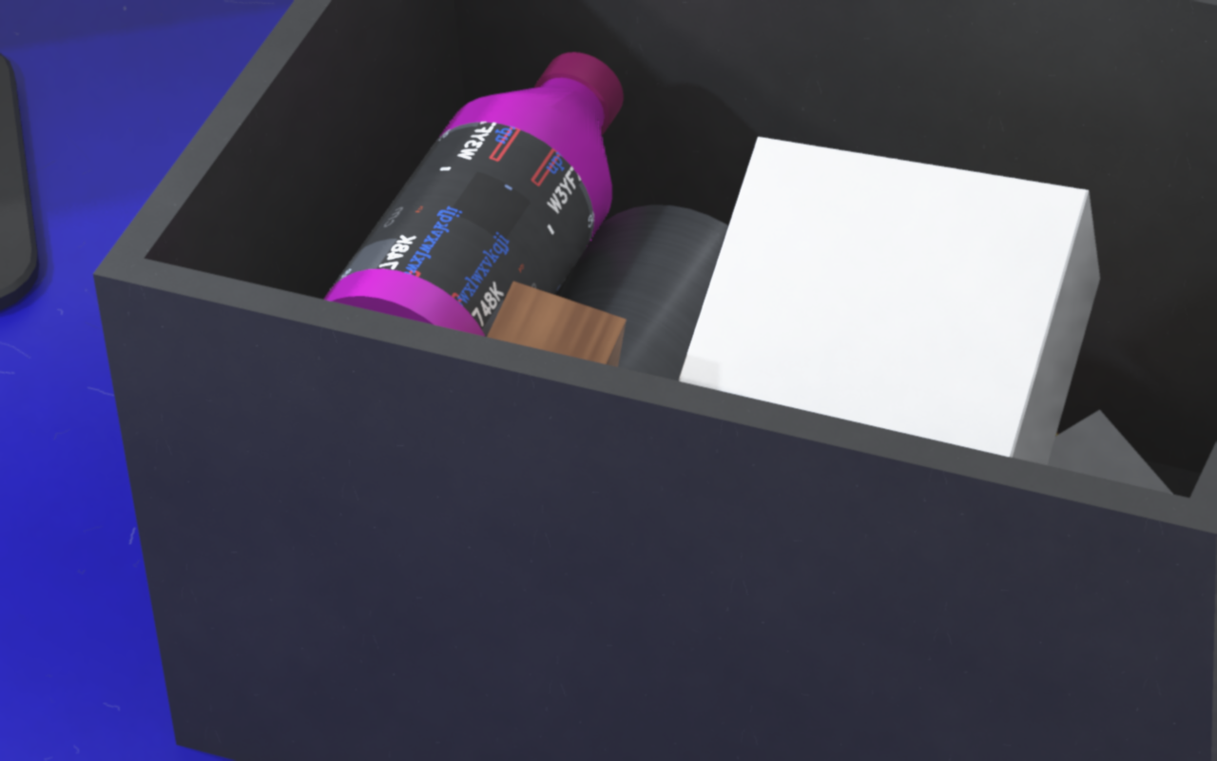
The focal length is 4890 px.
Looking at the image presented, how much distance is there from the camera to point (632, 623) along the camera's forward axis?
5.239ft

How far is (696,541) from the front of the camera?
155.9cm

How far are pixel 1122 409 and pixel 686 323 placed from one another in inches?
8.21

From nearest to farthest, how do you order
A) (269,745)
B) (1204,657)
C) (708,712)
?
(1204,657), (708,712), (269,745)

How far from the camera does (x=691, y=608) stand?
1.581 meters

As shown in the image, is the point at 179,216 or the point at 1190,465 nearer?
the point at 179,216

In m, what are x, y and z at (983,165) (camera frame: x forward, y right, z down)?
(1.746, 0.134, -0.077)

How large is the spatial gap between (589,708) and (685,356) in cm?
12.6

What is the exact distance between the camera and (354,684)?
1674 mm

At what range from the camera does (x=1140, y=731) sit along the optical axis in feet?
5.036

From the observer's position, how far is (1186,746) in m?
1.531

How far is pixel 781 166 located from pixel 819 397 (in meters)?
0.092

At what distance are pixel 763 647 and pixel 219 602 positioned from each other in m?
0.207

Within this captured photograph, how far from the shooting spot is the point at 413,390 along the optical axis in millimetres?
1566

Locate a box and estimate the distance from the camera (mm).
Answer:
(901,297), 1621 mm

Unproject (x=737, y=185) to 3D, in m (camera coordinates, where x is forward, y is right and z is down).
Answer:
(1.801, 0.047, -0.072)

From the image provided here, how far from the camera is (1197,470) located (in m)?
1.802

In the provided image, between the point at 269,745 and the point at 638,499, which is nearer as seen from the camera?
the point at 638,499
